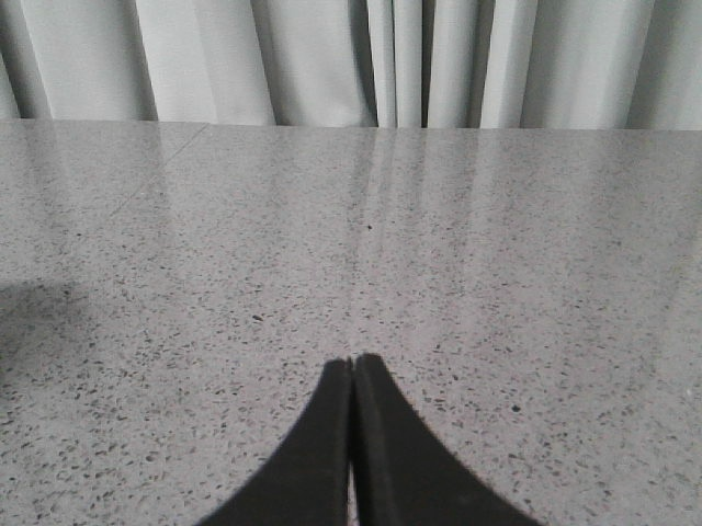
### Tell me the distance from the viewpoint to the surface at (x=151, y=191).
About 414 millimeters

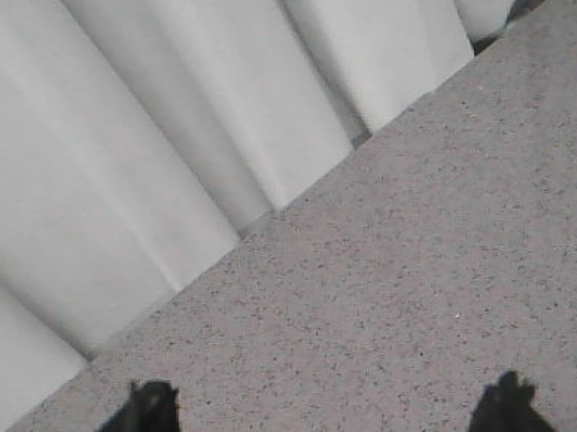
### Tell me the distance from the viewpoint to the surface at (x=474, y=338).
About 491 millimeters

